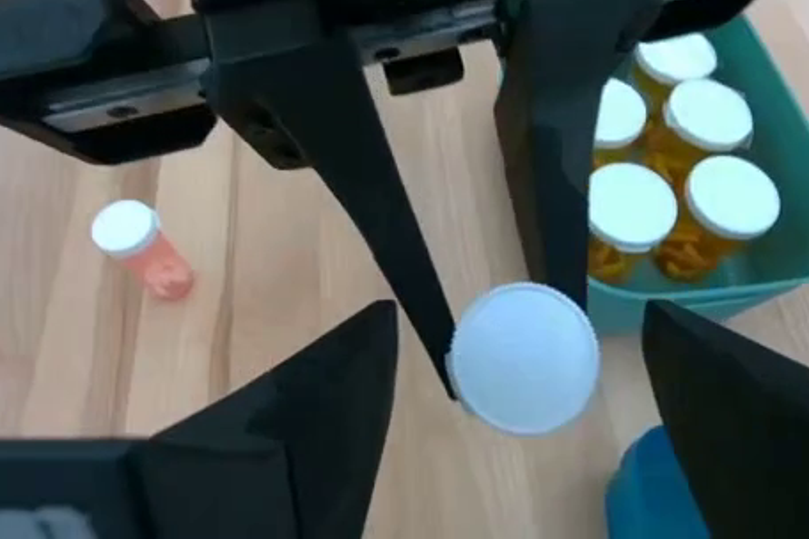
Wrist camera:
Along the approach direction, how far must the gripper still advance to reach the teal bin at (790, 194)? Answer in a sentence.
Along where the gripper points, the separation between its tips and the teal bin at (790, 194) is 184 mm.

What left-right shift would put the TCP in line with the teal bin at (790, 194)? Answer in a sentence.
Relative to the jaws, the side-to-side position of the teal bin at (790, 194) is 156 mm right.

How far is the white cap at (524, 359) from the end of the gripper fingers? Answer in a sentence.
The distance from the fingertips to the white cap at (524, 359) is 10 mm.

